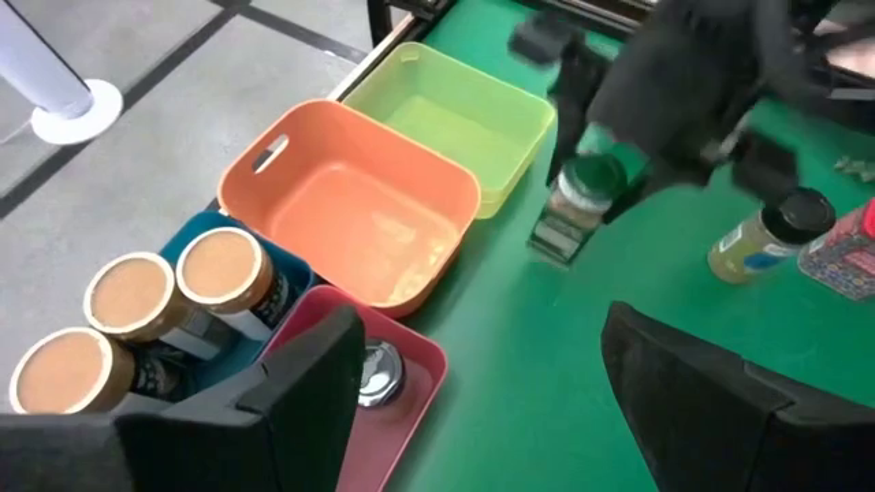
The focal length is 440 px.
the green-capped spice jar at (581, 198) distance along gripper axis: 195 mm.
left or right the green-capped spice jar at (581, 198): Right.
